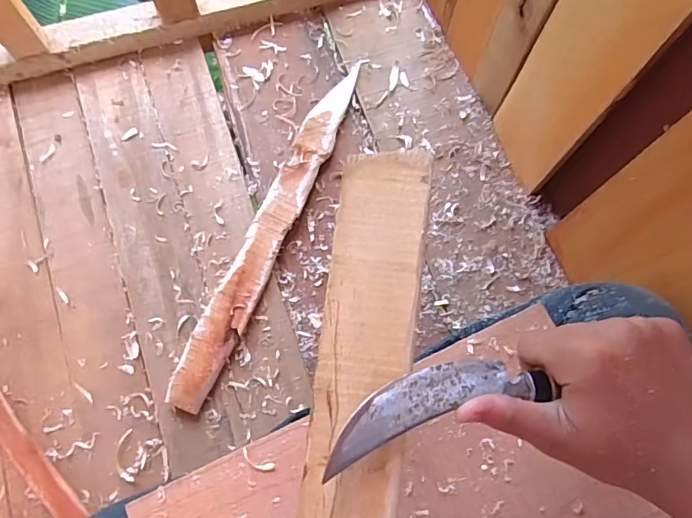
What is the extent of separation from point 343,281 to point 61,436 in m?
0.480

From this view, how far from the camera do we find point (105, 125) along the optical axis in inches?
26.40

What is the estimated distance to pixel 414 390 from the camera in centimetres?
24.4

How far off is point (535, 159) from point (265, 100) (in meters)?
0.366

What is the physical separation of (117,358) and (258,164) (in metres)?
0.298

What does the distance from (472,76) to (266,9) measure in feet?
1.013

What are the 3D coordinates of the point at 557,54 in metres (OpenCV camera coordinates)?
(0.209, -0.202, 0.490)

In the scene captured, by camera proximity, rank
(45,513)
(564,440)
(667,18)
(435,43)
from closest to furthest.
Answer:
(564,440) < (667,18) < (45,513) < (435,43)

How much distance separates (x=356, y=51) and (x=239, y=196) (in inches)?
10.67

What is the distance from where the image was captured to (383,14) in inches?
28.62

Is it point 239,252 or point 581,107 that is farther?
point 239,252

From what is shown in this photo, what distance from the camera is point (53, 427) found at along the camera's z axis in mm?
560

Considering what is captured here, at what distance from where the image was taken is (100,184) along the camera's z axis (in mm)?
648

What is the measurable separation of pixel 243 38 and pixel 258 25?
0.034 meters

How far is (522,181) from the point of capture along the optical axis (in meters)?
0.639

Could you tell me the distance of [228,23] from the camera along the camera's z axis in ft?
2.330

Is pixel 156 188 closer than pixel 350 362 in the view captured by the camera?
No

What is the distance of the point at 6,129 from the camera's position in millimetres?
666

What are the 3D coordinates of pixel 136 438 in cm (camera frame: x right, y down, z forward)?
(-23.6, 20.3, 56.0)

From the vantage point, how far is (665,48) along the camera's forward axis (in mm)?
379

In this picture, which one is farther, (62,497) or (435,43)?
(435,43)

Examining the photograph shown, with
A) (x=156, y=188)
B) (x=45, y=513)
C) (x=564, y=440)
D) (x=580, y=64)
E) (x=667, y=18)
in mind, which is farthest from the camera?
(x=156, y=188)

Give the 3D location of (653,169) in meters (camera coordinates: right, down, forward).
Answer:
(0.265, -0.077, 0.427)
